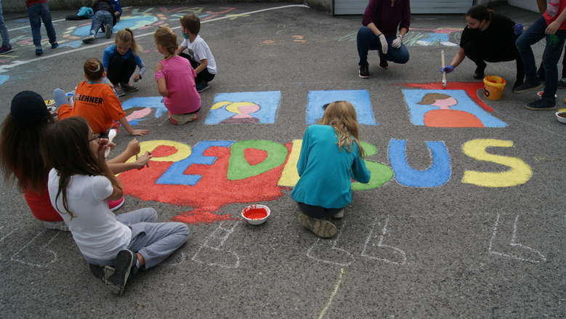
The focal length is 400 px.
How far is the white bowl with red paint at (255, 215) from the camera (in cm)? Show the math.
Opposite edges: (241, 214), (270, 214)
Real size ≈ 23.8 cm
Size in pixels = 270 − 241 = 29 px
Distance = focal length × real size ÷ size in pixels = 400 × 23.8 ÷ 29 = 328.3 cm
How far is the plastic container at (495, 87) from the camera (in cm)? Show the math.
Opposite edges: (494, 75), (494, 100)
Real size ≈ 31.3 cm
Size in pixels = 100 − 75 = 25 px
Distance = focal length × real size ÷ size in pixels = 400 × 31.3 ÷ 25 = 500.8 cm
